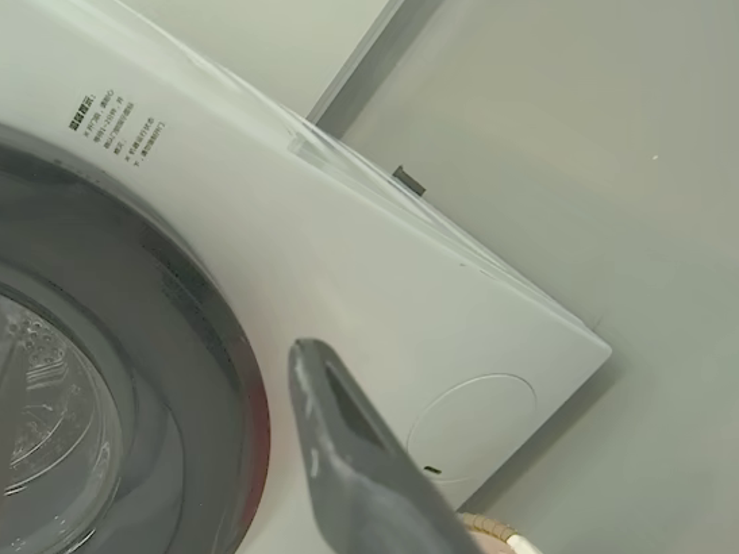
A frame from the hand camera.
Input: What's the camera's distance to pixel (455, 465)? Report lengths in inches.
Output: 22.6 in
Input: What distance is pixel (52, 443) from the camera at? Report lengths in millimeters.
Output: 456 mm
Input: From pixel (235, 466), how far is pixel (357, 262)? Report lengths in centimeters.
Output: 16.5 cm
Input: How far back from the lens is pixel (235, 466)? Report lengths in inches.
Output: 18.1 in
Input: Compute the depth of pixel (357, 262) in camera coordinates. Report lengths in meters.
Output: 0.458 m
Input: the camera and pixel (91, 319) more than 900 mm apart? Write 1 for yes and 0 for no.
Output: 0
